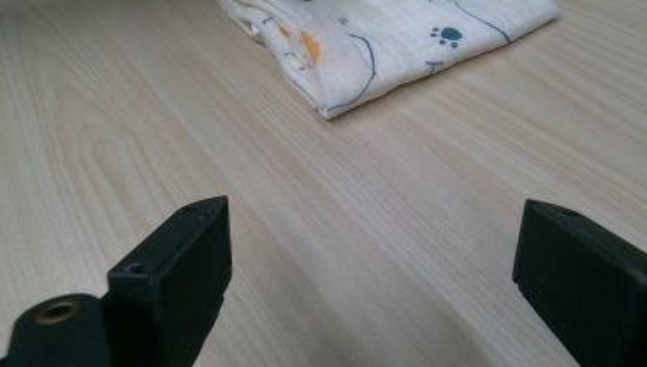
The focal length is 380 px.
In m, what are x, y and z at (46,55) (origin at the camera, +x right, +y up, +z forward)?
(-0.159, 0.074, 0.224)

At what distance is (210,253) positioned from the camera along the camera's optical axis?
82 millimetres

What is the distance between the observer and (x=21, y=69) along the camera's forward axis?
0.717 feet

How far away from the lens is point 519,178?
15.1cm

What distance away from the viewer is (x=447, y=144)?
16.4 cm

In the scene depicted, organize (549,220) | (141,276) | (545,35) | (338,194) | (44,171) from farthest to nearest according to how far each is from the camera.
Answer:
(545,35), (44,171), (338,194), (549,220), (141,276)

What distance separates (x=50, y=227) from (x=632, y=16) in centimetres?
30.1

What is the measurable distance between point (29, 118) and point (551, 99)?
254mm

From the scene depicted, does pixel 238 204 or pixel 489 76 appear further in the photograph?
pixel 489 76

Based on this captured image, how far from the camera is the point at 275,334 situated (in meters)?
0.126

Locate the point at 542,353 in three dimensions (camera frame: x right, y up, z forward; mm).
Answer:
(68, -53, 115)

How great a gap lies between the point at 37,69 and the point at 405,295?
23.0 cm

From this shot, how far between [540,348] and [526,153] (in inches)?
3.08

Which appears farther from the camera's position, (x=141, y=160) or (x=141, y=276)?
(x=141, y=160)

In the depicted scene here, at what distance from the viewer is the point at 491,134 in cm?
16.5

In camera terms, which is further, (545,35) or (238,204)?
(545,35)

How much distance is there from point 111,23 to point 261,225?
0.579 ft

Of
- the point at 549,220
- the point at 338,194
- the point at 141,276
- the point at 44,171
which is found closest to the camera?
the point at 141,276

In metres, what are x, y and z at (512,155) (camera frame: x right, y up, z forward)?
(0.079, 0.012, 0.158)

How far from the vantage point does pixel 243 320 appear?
0.427 ft

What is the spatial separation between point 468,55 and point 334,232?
11.5 centimetres

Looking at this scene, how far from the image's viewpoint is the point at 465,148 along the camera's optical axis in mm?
162

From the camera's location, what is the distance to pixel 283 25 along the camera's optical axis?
0.188 meters
